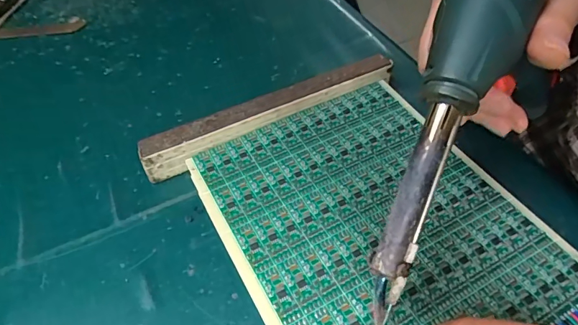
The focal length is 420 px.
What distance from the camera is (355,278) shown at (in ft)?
0.75

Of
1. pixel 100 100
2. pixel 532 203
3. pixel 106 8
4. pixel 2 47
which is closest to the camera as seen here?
pixel 532 203

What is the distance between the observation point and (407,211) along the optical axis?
0.19 meters

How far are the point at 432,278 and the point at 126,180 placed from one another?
0.21 metres

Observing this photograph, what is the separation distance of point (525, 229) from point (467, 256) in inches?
1.62

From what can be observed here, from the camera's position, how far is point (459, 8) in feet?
0.64

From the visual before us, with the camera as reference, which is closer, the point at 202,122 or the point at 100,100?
the point at 202,122

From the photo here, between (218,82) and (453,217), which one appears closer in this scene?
(453,217)

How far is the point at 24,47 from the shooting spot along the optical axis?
0.40 meters

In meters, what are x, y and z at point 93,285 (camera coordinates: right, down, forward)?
(-0.113, 0.071, 0.242)

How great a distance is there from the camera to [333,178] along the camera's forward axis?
0.899 ft

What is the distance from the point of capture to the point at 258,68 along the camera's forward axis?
375 millimetres

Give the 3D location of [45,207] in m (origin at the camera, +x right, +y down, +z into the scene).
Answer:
(-0.162, 0.030, 0.278)

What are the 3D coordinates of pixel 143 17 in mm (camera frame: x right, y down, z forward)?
(-154, -154, 442)

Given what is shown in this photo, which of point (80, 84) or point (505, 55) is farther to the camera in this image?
point (80, 84)

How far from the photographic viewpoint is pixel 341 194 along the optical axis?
0.871ft

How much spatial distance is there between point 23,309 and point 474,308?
0.24 meters

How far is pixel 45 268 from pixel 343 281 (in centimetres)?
17.6

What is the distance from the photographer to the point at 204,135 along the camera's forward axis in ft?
0.94

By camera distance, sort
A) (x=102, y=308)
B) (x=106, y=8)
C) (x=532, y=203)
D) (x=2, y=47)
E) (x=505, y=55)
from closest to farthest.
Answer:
(x=505, y=55)
(x=102, y=308)
(x=532, y=203)
(x=2, y=47)
(x=106, y=8)

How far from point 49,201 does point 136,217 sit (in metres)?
0.06

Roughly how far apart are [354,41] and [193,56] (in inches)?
6.00

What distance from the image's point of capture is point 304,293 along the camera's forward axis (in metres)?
0.22
